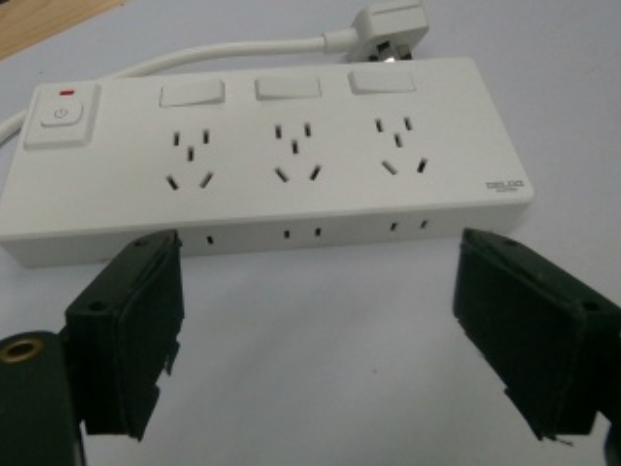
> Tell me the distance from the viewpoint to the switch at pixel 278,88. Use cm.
Approximately 19.3 cm.
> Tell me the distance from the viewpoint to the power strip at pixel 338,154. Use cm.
Approximately 17.6 cm.
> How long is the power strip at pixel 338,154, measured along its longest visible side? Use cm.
Approximately 21.0 cm.
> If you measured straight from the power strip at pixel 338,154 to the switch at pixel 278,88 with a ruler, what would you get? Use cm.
Approximately 4.5 cm.
